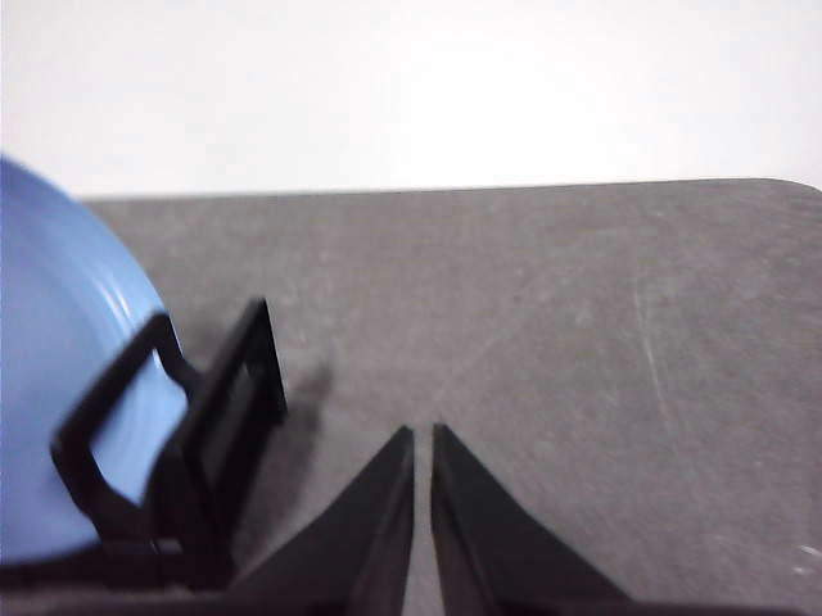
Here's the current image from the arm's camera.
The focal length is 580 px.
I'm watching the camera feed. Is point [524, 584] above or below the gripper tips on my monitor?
below
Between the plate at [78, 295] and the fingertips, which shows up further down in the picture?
the fingertips
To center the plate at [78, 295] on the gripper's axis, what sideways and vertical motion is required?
189 millimetres to the left, then 39 millimetres down
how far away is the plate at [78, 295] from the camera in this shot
321 millimetres
